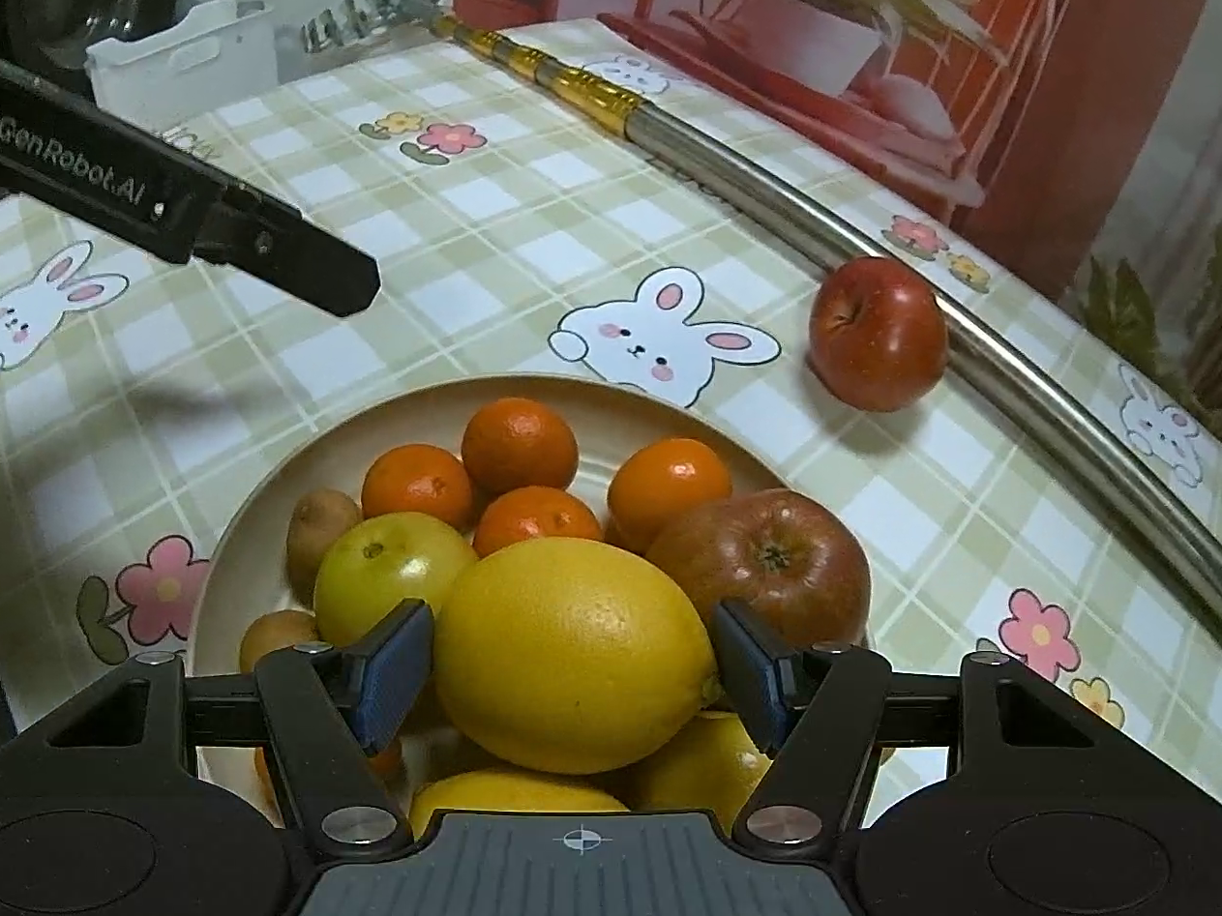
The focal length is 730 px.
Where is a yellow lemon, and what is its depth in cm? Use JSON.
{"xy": [571, 656], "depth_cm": 12.3}
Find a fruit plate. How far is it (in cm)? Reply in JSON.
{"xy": [614, 420], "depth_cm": 25.6}
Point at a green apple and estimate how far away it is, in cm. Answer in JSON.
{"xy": [389, 560], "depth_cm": 17.3}
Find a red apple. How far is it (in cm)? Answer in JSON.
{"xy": [878, 324], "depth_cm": 27.0}
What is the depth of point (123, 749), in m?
0.06
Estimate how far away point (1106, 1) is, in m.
0.38
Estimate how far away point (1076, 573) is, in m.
0.26
